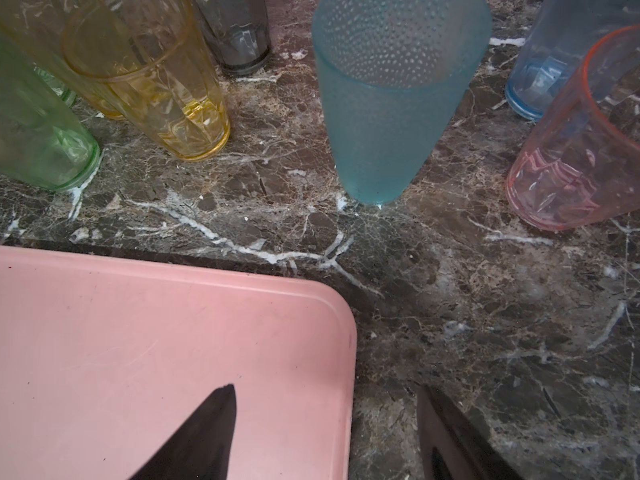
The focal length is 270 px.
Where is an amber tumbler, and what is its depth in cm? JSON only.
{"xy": [134, 44], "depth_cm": 20.6}
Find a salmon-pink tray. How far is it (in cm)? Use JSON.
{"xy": [91, 347], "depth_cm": 19.9}
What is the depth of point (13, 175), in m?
0.21
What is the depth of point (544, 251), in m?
0.20
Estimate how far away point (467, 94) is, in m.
0.25
